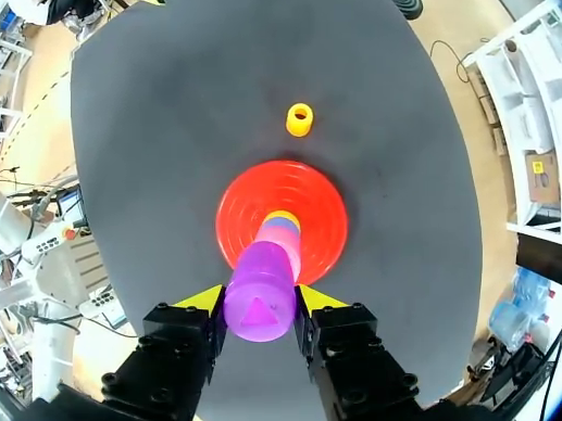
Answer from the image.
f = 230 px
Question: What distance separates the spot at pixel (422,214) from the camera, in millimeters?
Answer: 295 millimeters

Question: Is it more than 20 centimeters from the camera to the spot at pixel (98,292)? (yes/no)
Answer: yes

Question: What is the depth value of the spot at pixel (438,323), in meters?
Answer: 0.312 meters

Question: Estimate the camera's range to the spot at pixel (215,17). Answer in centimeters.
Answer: 27.2 centimeters

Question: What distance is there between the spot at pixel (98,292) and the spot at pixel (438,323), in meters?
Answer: 0.784 meters

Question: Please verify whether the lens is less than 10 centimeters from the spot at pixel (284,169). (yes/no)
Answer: no

